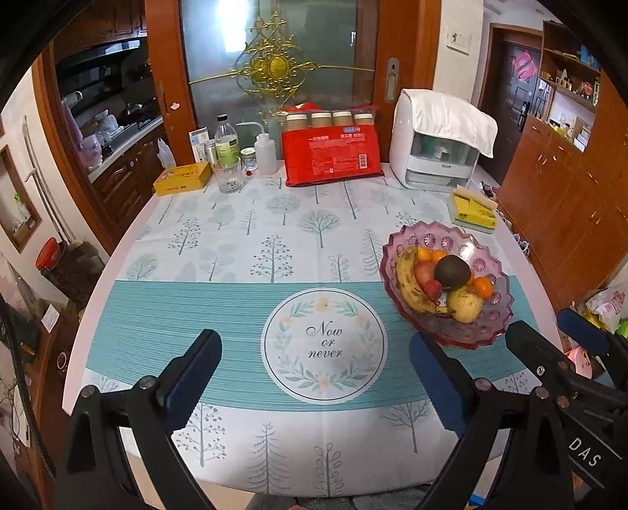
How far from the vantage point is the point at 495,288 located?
0.372 m

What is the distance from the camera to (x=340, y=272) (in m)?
0.461

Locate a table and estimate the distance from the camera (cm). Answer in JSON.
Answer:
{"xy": [114, 271], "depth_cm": 45.9}

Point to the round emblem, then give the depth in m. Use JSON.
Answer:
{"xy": [324, 345], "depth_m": 0.368}

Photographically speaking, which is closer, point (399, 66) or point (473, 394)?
point (473, 394)

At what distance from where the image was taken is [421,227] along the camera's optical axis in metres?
0.453

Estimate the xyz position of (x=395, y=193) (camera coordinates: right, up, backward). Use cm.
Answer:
(23.6, 20.4, -63.7)

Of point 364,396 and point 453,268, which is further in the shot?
point 453,268

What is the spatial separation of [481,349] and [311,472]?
35.3 centimetres

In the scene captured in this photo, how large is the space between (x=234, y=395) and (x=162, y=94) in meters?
0.894

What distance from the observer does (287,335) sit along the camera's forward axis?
379 mm

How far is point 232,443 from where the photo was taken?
0.263 metres

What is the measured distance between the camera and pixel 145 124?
4.514 ft

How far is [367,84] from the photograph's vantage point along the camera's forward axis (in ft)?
1.936

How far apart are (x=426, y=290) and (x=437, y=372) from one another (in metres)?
0.310

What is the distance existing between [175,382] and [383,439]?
12.74 inches

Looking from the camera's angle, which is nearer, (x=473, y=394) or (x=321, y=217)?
(x=473, y=394)

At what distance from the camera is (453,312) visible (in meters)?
0.358

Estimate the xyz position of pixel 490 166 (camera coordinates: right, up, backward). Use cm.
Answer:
(229.6, 128.4, -229.9)
